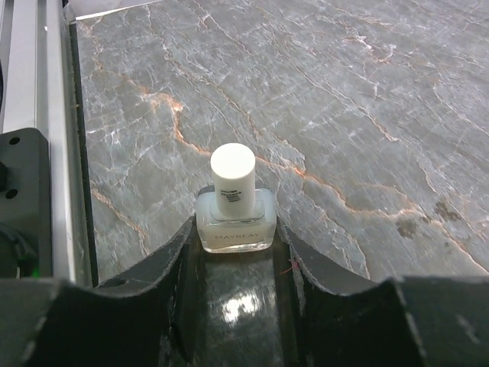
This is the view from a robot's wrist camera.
camera range to the white cap (inches) ... 4.1
breadth of the bottle (inches) ... 1.4
width across the white cap (inches) ... 0.6
